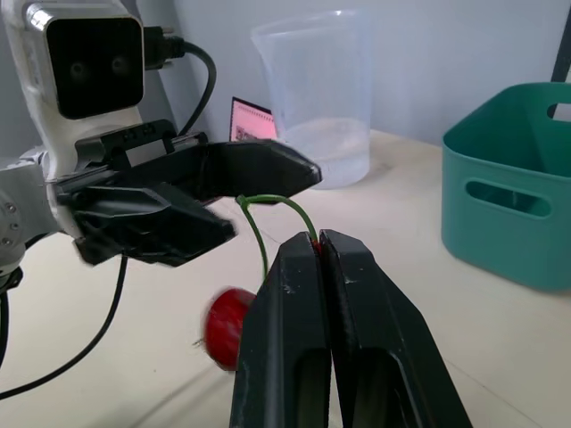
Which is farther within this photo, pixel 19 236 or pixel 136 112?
pixel 19 236

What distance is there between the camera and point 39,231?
0.728ft

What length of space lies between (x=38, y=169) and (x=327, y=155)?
43.9 cm

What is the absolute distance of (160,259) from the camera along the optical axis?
0.133m

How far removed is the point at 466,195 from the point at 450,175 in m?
0.028

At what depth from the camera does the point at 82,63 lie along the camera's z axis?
5.65 inches

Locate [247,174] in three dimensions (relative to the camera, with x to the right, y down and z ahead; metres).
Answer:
(-0.018, -0.019, 0.165)

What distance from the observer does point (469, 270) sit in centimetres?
39.7

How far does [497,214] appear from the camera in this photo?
346 millimetres

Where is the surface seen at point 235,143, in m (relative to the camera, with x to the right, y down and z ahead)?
(-0.024, -0.034, 0.166)

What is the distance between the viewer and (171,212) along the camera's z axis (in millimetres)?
112

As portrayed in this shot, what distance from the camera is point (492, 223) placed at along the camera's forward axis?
0.356 m

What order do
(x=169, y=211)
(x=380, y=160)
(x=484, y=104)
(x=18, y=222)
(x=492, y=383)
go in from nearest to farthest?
(x=169, y=211) → (x=18, y=222) → (x=492, y=383) → (x=484, y=104) → (x=380, y=160)

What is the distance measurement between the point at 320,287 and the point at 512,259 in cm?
37.6

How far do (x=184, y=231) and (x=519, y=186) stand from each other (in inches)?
12.76

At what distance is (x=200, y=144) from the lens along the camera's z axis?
178 mm

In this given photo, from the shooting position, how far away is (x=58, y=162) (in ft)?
0.498

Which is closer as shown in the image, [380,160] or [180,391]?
[180,391]

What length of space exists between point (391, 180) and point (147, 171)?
0.490 m

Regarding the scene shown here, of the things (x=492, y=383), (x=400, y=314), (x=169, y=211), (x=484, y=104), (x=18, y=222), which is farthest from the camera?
(x=484, y=104)

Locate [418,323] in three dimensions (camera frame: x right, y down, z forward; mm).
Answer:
(24, 19, 62)

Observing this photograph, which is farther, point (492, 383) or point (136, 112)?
point (492, 383)

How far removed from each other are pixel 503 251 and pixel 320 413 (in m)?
0.376
